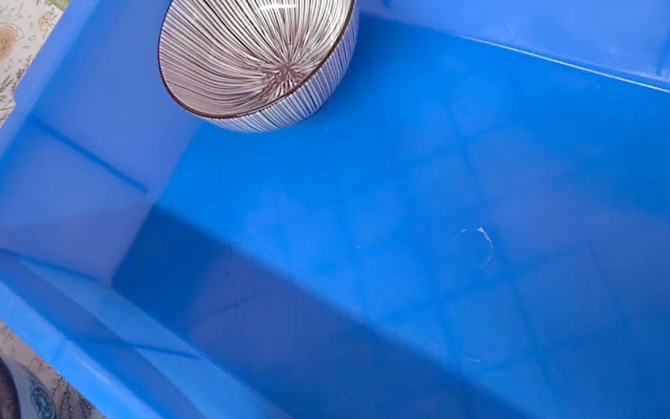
Which is the closer of the two, pixel (99, 205) or pixel (454, 305)?
Answer: pixel (454, 305)
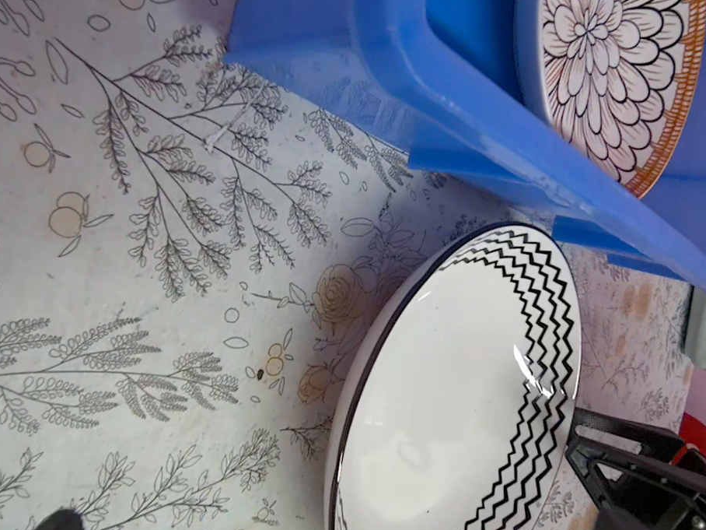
Which is the closer of the two, pixel (15, 307) or pixel (416, 85)?
Answer: pixel (416, 85)
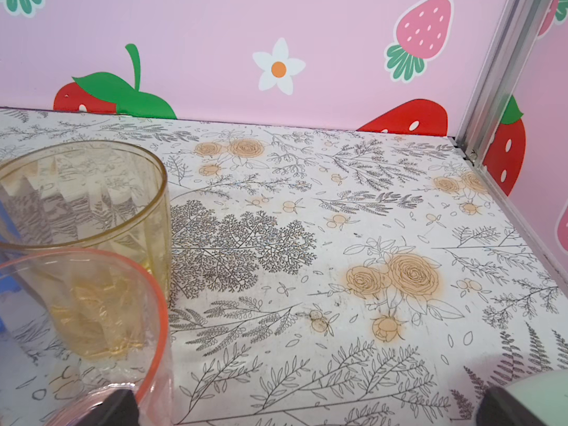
Which is the closer of the two, pixel (230, 355) or pixel (536, 11)?
Answer: pixel (230, 355)
